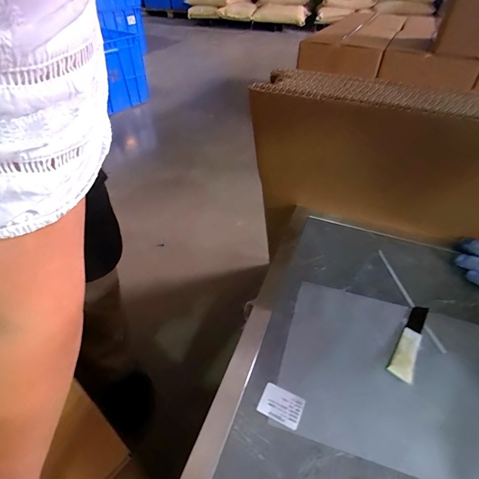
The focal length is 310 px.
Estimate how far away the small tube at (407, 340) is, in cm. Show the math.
Edges: (415, 306), (399, 379)
Real size ~ 8.6 cm
Apparent size = sqrt((415 - 399)**2 + (379 - 306)**2) = 75 px
Depth = focal length * real size / apparent size = 310 * 8.6 / 75 = 35.5 cm
